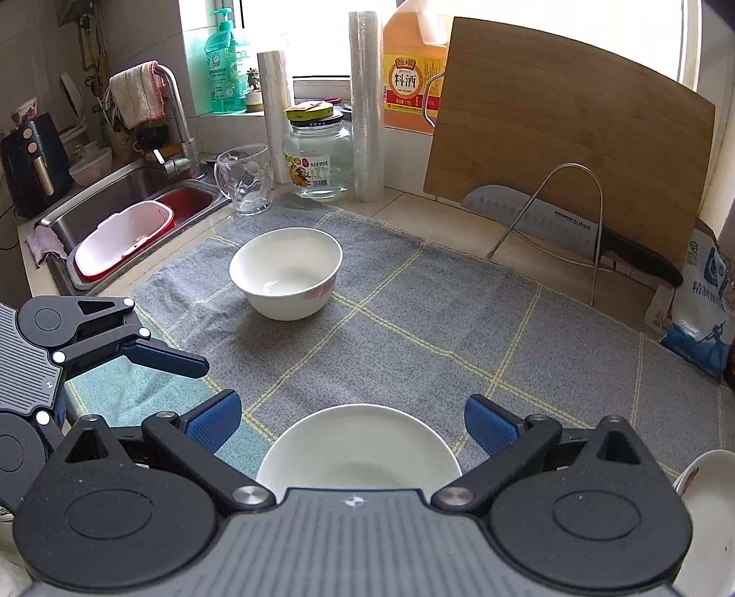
(1) Camera distance of point x=201, y=215?
[1] 51.2 cm
[2] 21.8 cm
[3] 33.4 cm
[4] 78.3 cm
Solution: [1] 51.2 cm
(2) Next: depth of point x=485, y=59 minus depth of point x=479, y=428.
[1] 11.5 cm
[2] 21.5 cm
Solution: [2] 21.5 cm
(3) Give the depth of point x=613, y=308 relative to the camera.
[1] 75.7 cm
[2] 51.4 cm
[3] 23.7 cm
[4] 34.9 cm
Solution: [4] 34.9 cm
